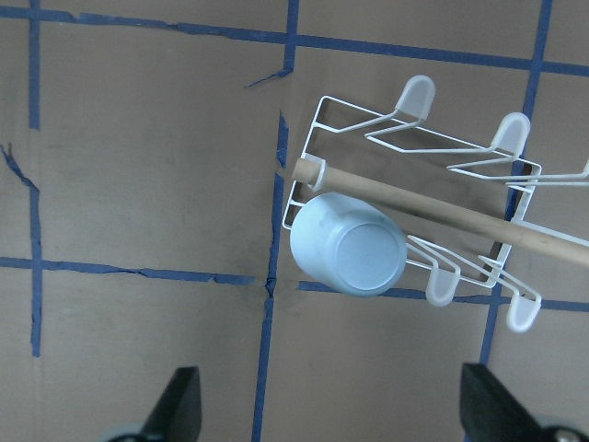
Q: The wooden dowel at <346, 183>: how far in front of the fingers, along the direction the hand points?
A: The forward offset of the wooden dowel at <346, 183> from the gripper's fingertips along the gripper's pointing direction is 3.9 in.
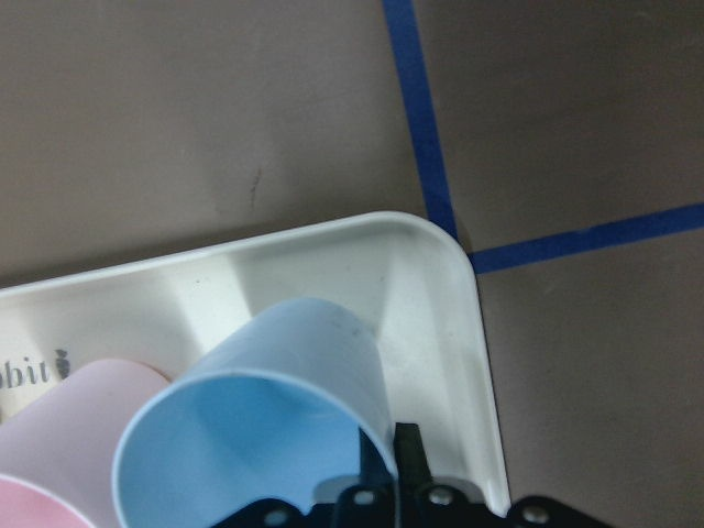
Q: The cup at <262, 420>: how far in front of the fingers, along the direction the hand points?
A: The forward offset of the cup at <262, 420> from the gripper's fingertips along the gripper's pointing direction is 1.2 in.
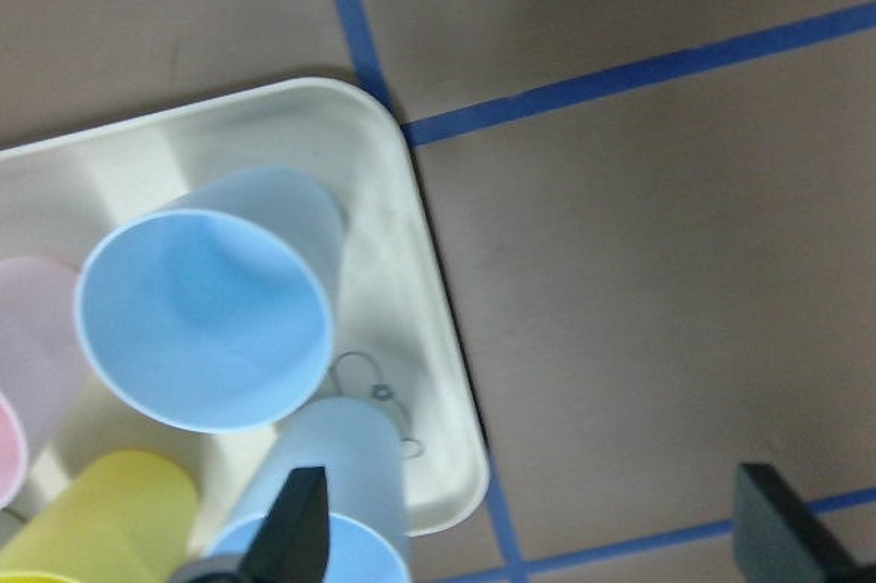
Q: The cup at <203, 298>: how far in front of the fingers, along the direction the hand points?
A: The forward offset of the cup at <203, 298> from the gripper's fingertips along the gripper's pointing direction is 4.3 in.
